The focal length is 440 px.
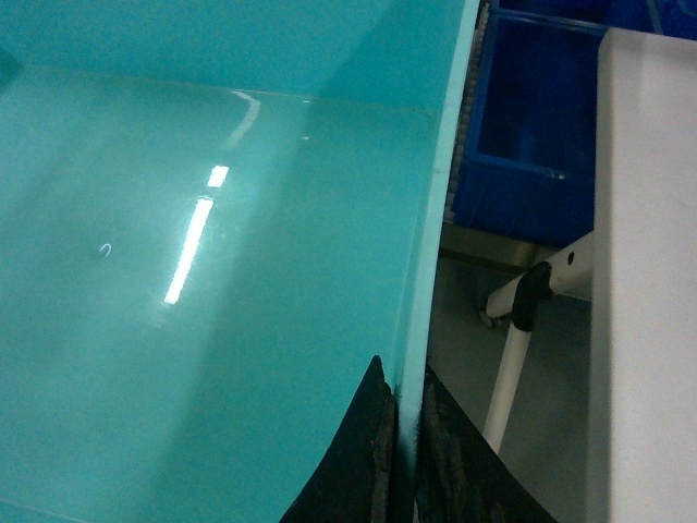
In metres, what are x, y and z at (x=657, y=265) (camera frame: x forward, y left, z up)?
(0.282, -0.194, 0.003)

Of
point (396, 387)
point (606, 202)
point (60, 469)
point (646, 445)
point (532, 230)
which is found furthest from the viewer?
point (532, 230)

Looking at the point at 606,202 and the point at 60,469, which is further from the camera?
the point at 606,202

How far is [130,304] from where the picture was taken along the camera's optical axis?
0.652 feet

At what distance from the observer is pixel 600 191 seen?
32.8 cm

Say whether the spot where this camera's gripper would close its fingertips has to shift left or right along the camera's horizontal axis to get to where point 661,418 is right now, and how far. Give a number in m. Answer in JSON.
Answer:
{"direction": "right", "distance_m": 0.157}

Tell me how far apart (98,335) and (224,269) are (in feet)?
0.204

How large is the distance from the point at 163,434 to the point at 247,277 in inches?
2.89

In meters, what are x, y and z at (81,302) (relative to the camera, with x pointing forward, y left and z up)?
(0.201, 0.128, -0.015)

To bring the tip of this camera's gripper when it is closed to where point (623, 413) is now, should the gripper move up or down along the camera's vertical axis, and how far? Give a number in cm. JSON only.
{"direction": "down", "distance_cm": 5.7}

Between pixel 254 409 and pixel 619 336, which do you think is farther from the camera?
pixel 619 336

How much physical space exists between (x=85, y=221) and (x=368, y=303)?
14.7 centimetres

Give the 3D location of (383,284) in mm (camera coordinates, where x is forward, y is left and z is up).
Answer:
(194, -12, -7)

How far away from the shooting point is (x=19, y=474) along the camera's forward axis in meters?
0.175

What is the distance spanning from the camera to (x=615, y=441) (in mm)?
235

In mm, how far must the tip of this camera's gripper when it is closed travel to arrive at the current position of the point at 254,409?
98

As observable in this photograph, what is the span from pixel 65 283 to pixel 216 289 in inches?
2.88

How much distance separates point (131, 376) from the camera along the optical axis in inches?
7.36

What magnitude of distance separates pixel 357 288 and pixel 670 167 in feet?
0.894

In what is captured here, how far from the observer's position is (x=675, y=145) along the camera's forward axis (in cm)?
32.8

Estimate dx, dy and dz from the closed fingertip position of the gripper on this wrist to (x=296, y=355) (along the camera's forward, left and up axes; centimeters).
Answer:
(8.4, 3.5, -1.4)

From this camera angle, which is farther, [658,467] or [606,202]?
[606,202]

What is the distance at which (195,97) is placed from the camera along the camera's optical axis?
0.777 ft

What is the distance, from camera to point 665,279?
0.278 metres

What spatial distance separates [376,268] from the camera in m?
0.197

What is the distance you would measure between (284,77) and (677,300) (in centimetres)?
26.8

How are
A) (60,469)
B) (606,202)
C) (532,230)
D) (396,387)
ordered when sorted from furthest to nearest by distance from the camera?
(532,230), (606,202), (60,469), (396,387)
